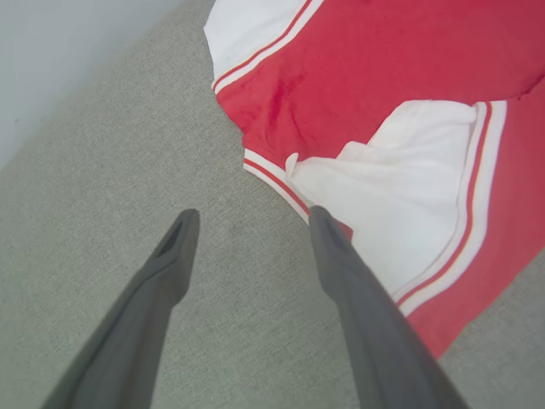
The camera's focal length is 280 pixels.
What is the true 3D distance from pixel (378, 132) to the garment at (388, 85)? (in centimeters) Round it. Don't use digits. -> four centimetres
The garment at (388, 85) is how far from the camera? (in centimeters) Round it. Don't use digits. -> twenty-one centimetres
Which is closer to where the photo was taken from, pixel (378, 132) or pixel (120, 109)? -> pixel (378, 132)
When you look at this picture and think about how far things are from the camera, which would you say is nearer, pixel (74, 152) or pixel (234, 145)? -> pixel (234, 145)
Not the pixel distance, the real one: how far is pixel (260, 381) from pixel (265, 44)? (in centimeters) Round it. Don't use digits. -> twenty-seven centimetres
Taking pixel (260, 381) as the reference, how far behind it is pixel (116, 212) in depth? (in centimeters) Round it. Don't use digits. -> five centimetres
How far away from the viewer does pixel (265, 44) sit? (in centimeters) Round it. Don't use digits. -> twenty-four centimetres
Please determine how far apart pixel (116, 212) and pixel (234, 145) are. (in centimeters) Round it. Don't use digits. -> thirteen centimetres
